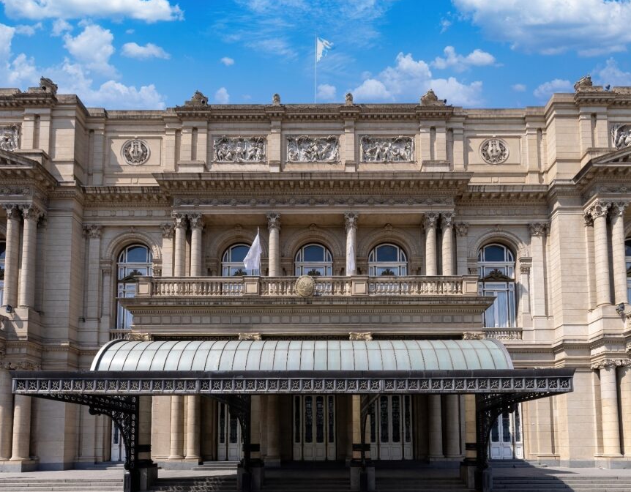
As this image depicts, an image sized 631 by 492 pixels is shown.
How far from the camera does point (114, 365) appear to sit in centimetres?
2790

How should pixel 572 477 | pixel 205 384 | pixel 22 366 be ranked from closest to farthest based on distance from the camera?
1. pixel 205 384
2. pixel 572 477
3. pixel 22 366

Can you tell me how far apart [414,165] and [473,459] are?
61.8ft

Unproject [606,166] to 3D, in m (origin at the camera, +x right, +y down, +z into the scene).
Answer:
(14.43, -3.94, 40.37)

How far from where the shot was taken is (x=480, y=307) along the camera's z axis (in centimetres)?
3464

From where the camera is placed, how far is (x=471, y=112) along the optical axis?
4525 centimetres

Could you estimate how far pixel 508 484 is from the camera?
3092 centimetres

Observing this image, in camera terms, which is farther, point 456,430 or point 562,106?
point 562,106

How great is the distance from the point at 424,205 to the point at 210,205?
1131 cm

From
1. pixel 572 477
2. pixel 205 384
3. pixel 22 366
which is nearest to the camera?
pixel 205 384

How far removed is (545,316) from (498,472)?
11445mm

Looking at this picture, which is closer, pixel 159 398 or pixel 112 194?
pixel 159 398

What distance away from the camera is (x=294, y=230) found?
146 feet

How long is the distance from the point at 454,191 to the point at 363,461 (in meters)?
18.0

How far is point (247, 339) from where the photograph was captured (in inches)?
1343

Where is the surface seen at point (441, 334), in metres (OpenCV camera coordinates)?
(5.41, 3.78, 34.77)

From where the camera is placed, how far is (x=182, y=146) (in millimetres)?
44311

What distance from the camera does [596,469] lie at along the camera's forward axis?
37482 mm

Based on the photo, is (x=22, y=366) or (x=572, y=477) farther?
(x=22, y=366)

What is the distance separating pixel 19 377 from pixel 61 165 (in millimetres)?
20999

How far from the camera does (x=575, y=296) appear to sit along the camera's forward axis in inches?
1643

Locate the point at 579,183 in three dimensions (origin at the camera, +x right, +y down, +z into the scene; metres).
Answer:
(13.63, -3.23, 42.04)

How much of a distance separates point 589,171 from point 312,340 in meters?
18.1
